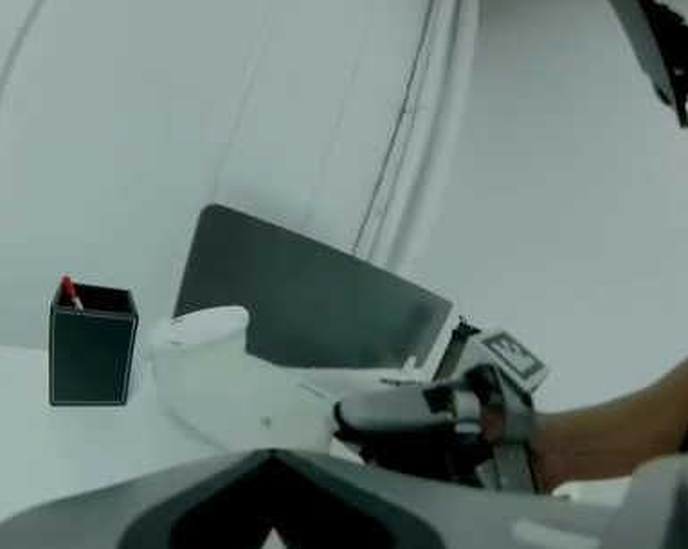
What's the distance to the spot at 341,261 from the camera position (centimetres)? 49.7 cm
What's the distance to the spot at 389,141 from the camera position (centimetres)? 89.7 cm
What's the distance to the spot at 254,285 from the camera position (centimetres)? 39.0 cm
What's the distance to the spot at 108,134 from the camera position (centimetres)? 34.8 cm
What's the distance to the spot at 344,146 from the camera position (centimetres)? 76.6 cm
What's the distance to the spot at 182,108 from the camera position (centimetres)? 43.6 cm
